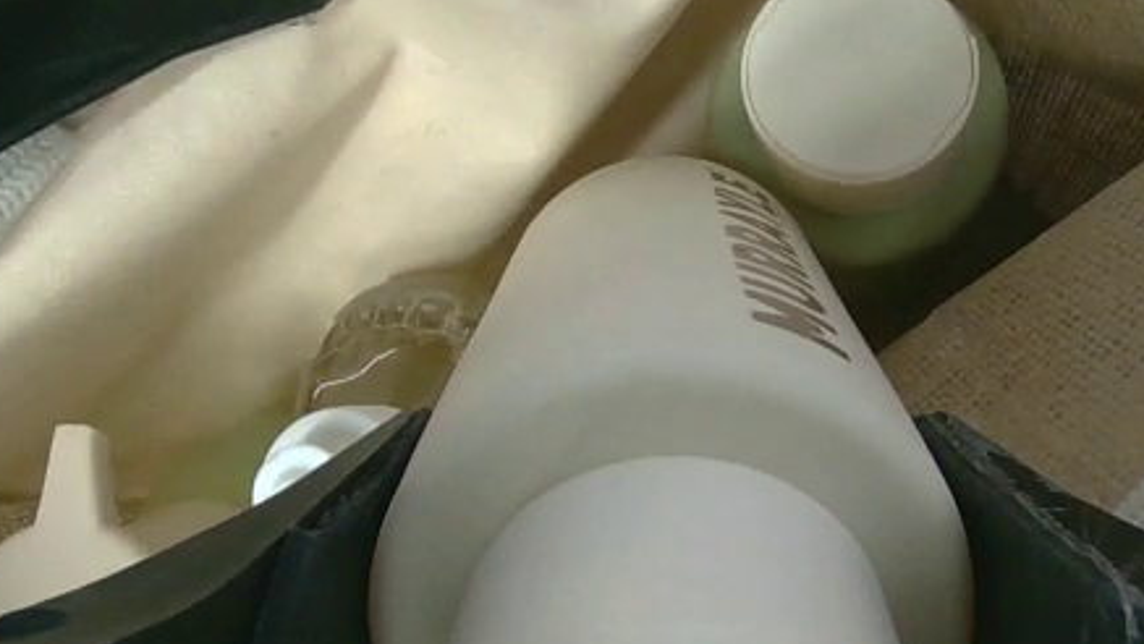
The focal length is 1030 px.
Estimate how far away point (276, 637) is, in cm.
8.3
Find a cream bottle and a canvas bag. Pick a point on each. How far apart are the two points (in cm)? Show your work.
Cream bottle: pixel (668, 574), depth ~ 8.5 cm
Canvas bag: pixel (158, 325), depth ~ 23.3 cm
Offset across the image ~ 12.0 cm
Depth offset = 23.3 - 8.5 = 14.8 cm
Straight-line distance = sqrt(offset across the image**2 + depth offset**2) = sqrt(12.0**2 + 14.8**2) = 19.1 cm
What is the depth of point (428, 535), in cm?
10.3
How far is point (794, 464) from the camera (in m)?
0.103
